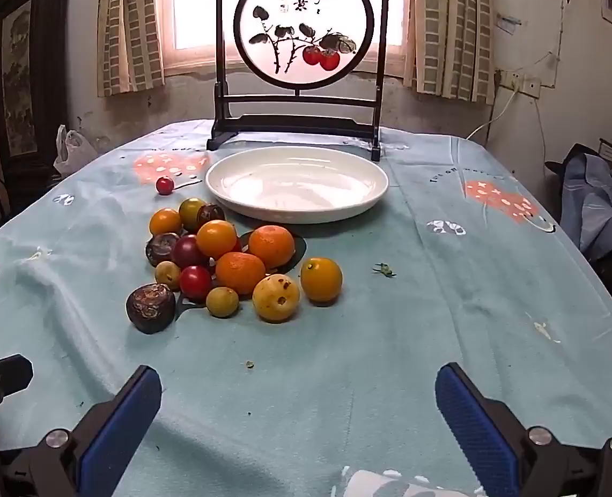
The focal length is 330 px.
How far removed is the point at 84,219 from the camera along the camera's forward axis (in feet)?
1.340

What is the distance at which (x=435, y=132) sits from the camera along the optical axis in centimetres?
120.9

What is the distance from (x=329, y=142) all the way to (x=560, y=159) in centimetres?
115.9

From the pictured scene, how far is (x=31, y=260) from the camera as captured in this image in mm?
310

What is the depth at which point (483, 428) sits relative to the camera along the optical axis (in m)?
0.070

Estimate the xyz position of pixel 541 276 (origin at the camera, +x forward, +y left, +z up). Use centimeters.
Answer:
(31.6, -27.8, -2.7)

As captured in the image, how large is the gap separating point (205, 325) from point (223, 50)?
2.053 ft

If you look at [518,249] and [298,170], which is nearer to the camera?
[518,249]

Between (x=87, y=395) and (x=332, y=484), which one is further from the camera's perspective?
(x=87, y=395)

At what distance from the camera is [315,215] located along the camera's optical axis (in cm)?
36.4

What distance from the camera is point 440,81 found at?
0.938 m

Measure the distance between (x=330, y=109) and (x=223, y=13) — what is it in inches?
28.60

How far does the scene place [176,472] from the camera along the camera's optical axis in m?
0.141

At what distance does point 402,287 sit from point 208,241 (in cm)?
18.4

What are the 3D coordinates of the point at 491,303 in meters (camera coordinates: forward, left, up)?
(0.279, -0.179, -0.050)

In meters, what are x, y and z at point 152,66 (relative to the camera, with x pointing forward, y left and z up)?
(1.128, 0.635, 0.779)

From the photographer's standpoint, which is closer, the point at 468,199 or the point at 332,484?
the point at 332,484

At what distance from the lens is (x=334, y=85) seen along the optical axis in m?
1.189

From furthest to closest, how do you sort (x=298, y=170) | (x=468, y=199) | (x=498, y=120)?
(x=498, y=120), (x=298, y=170), (x=468, y=199)

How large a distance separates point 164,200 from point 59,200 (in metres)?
0.221

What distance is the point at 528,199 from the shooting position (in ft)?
1.663

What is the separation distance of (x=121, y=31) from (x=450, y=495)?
5.018ft

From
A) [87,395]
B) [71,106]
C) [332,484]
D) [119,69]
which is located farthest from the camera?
[71,106]
